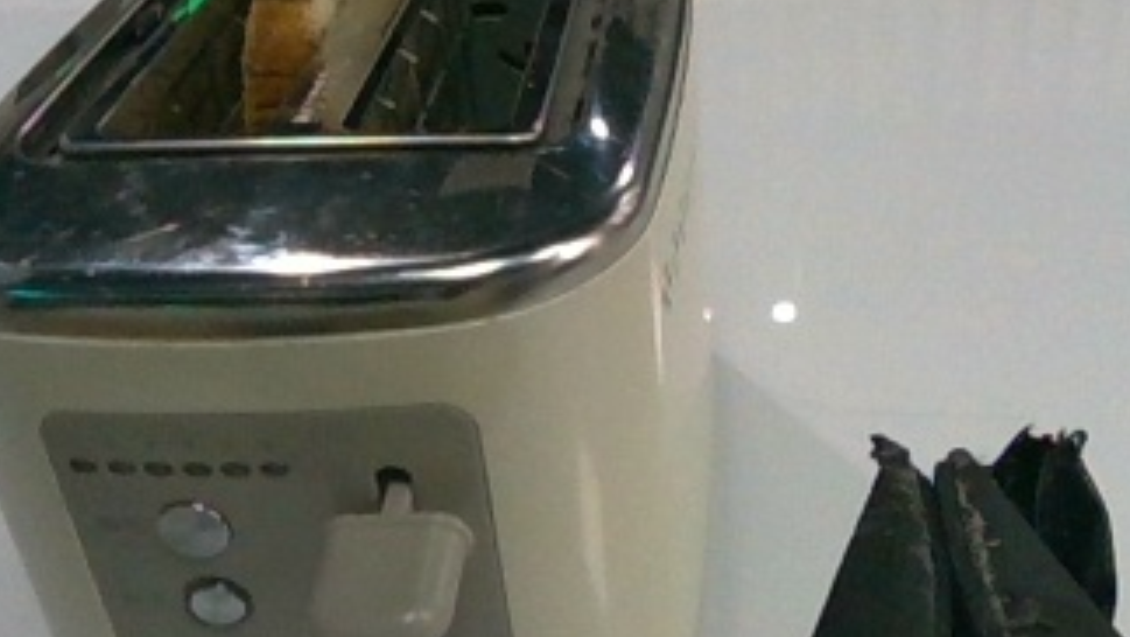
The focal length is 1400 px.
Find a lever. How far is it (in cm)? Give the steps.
Location: (383, 603)
Edges: (323, 557), (455, 590)
Size in pixels = sqrt((455 - 323)**2 + (590 - 557)**2) = 136 px
Real size ~ 2.5 cm
Distance = focal length * real size / size in pixels = 1400 * 2.5 / 136 = 25.7 cm
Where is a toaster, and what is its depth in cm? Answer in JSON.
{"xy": [334, 407], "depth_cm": 25.2}
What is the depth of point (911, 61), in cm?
73.9
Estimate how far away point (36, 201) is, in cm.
26.5
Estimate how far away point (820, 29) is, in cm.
77.1
